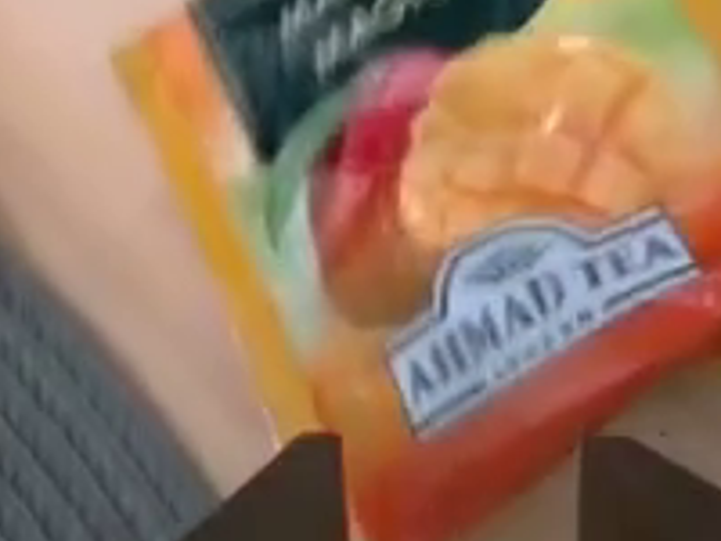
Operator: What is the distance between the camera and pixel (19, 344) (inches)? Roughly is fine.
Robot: 6
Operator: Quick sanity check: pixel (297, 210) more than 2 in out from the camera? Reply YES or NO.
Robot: YES
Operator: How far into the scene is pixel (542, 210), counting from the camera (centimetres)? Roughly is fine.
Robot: 12
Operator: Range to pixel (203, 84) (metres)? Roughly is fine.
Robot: 0.14
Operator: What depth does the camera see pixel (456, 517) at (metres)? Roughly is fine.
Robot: 0.12
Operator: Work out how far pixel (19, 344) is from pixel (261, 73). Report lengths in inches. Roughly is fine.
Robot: 2
